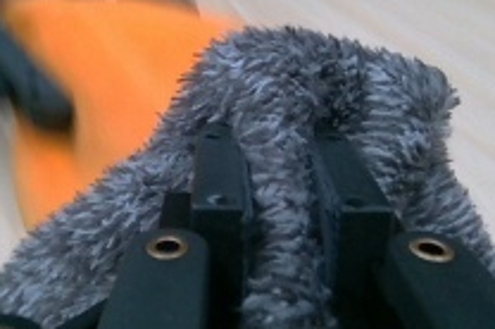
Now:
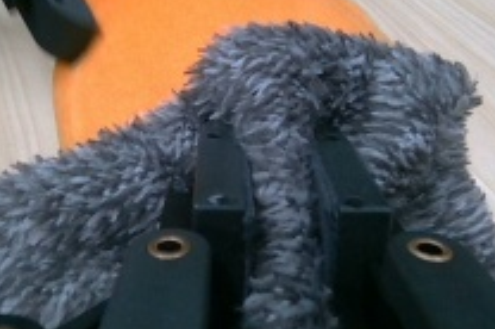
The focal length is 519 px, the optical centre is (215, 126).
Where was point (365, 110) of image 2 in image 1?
moved
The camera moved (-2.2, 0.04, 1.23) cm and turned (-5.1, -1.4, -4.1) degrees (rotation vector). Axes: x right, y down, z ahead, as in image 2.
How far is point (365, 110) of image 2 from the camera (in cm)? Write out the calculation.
In image 1: it moved, so can't triangulate
Depth ≈ 9.6 cm
